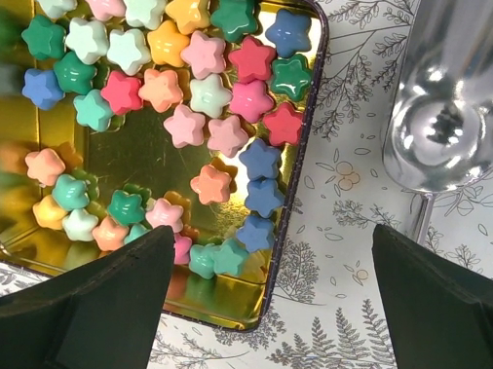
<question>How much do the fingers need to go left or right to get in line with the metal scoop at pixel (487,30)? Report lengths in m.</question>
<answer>0.080 right</answer>
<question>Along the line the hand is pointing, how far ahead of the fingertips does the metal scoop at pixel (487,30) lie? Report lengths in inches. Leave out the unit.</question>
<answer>2.2</answer>
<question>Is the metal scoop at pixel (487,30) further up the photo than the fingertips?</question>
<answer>yes</answer>
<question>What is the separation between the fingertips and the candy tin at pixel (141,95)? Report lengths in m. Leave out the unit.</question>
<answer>0.118</answer>
